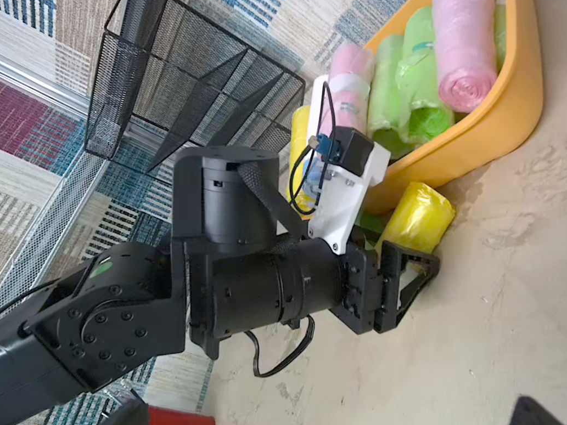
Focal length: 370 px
If you stood beside the camera facing the same way as the lens, which side is the green roll @ 418,77 on, left or right?
Answer:
right
For a narrow frame that holds only half the photo, right or left, which half should go in so the green roll @ 418,77 is excluded?
Answer:
left
